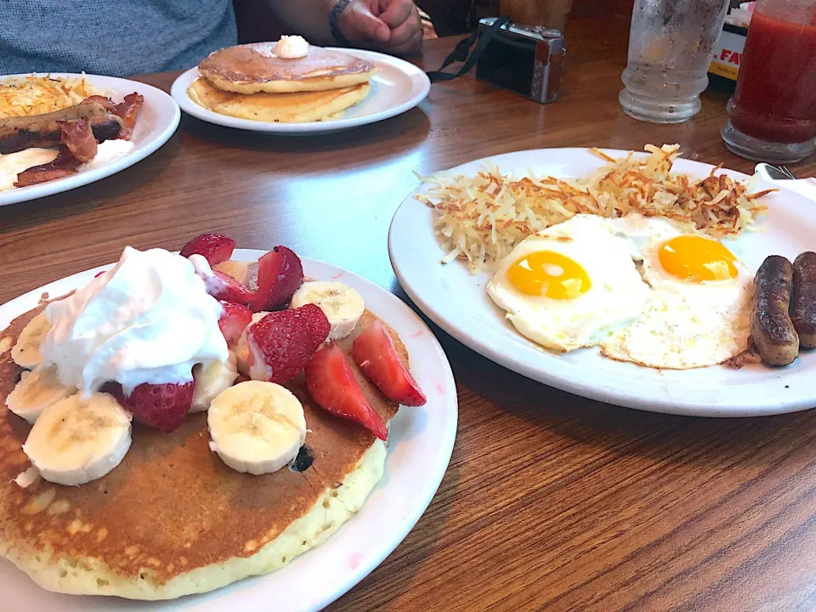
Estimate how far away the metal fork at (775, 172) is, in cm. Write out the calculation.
Endpoints: (754, 171), (796, 177)
True size ≈ 3.1 cm
Size in pixels = √((796 − 754)² + (177 − 171)²) = 42 px
Focal length ≈ 670 px
Distance = focal length × true size / size in pixels = 670 × 3.1 / 42 = 49.5 cm
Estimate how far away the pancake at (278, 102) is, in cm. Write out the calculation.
Endpoints: (187, 93), (364, 99)
True size ≈ 14.0 cm
Size in pixels = √((364 − 187)² + (99 − 93)²) = 177 px
Distance = focal length × true size / size in pixels = 670 × 14.0 / 177 = 53.0 cm
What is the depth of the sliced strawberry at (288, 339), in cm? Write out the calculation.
Endpoints: (246, 333), (329, 333)
True size ≈ 3.0 cm
Size in pixels = 329 − 246 = 83 px
Distance = focal length × true size / size in pixels = 670 × 3.0 / 83 = 24.2 cm
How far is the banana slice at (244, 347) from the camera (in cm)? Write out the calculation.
Endpoints: (261, 311), (242, 373)
True size ≈ 2.4 cm
Size in pixels = √((261 − 242)² + (373 − 311)²) = 65 px
Distance = focal length × true size / size in pixels = 670 × 2.4 / 65 = 24.7 cm
